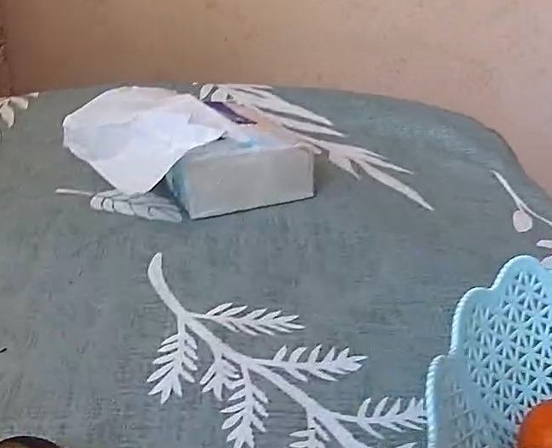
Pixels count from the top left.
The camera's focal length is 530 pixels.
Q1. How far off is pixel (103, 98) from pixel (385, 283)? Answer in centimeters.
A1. The distance is about 23.2 cm.

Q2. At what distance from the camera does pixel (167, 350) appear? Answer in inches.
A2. Approximately 9.2 in.

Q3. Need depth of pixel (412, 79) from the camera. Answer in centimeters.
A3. Roughly 124.8 cm.

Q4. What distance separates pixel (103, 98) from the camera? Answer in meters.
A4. I'd estimate 0.363 m.

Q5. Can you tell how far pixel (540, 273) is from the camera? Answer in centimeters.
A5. Pixel (540, 273) sits about 21.7 cm away.

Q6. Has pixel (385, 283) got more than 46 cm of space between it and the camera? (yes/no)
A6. no

